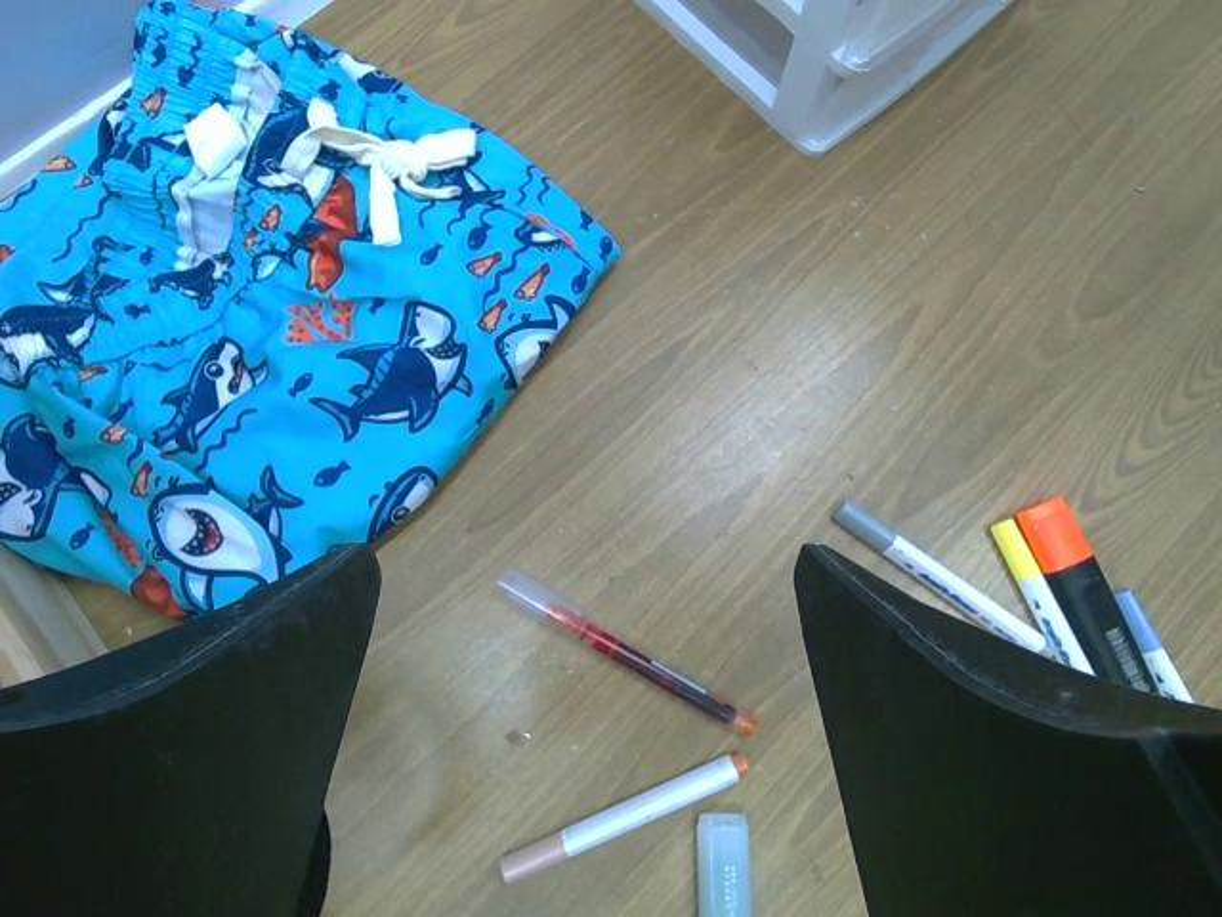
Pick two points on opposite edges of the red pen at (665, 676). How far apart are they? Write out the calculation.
Actual size ≈ 14.2 cm
Endpoints: (501, 577), (754, 730)
Size in the image = √((754 - 501)² + (730 - 577)²) = 296 px
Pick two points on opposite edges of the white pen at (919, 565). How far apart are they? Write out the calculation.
Actual size ≈ 11.7 cm
Endpoints: (840, 509), (1041, 651)
Size in the image = √((1041 - 840)² + (651 - 509)²) = 246 px
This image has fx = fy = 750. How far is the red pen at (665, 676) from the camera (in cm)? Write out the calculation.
Distance = focal length × actual size / size in the image = 750 × 14.2 / 296 = 36.0 cm
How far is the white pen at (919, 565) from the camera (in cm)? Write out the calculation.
Distance = focal length × actual size / size in the image = 750 × 11.7 / 246 = 35.7 cm
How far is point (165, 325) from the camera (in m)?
0.381
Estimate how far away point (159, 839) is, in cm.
8.0
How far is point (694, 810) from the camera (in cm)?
35.1
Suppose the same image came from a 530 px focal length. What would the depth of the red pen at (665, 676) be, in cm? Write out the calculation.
Distance = focal length × actual size / size in the image = 530 × 14.2 / 296 = 25.4 cm
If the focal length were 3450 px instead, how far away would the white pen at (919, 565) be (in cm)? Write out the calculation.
Distance = focal length × actual size / size in the image = 3450 × 11.7 / 246 = 164.1 cm
